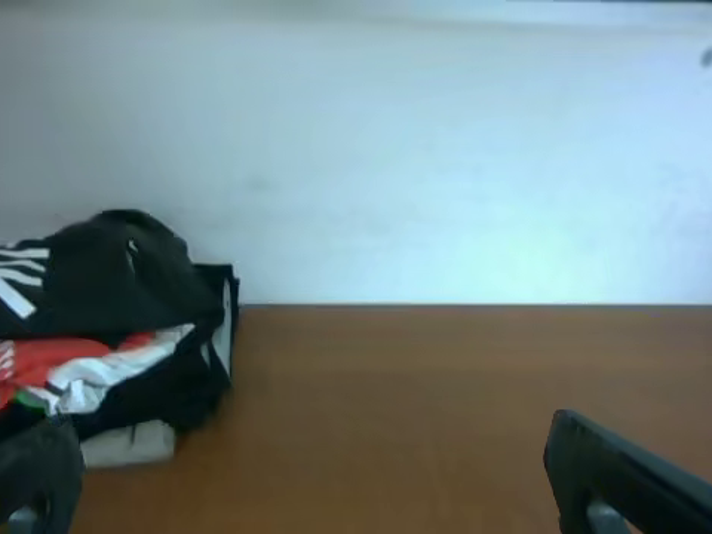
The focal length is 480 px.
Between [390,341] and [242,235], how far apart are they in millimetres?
237

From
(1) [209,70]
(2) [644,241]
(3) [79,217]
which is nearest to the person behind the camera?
(1) [209,70]

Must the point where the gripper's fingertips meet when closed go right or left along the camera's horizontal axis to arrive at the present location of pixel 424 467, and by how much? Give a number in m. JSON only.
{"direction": "right", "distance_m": 0.069}

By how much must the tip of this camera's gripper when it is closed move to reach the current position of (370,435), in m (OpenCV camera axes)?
(0.021, 0.128, 0.370)

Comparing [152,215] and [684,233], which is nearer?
[152,215]

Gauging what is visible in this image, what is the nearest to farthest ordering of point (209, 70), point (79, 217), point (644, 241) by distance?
point (209, 70) → point (79, 217) → point (644, 241)

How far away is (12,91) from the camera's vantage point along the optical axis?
0.52 meters

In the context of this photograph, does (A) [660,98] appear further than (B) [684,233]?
No

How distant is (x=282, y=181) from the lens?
23.71 inches

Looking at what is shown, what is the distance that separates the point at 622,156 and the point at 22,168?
751mm

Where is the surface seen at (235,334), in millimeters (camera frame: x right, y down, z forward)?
(-154, 85, 598)

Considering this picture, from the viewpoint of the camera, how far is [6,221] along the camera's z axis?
0.59m

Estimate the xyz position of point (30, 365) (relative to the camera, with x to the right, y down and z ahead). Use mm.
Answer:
(-269, 82, 374)

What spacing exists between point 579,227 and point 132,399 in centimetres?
58.7

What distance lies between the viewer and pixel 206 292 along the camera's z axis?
1.460 ft

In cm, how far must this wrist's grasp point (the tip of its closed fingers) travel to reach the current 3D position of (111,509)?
36.9

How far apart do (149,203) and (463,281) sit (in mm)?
436

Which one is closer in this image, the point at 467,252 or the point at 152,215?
the point at 152,215

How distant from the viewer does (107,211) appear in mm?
555

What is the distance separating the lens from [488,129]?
1.978 feet

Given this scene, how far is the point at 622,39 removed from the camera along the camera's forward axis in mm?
575

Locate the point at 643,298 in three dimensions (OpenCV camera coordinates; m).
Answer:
(0.416, 0.047, 0.732)

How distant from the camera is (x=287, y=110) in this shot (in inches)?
22.34

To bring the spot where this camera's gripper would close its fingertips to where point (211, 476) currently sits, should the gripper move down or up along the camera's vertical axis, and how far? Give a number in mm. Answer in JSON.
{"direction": "down", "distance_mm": 147}

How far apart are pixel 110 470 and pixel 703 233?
78.2cm

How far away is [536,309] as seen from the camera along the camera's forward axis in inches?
27.76

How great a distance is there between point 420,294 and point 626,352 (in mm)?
263
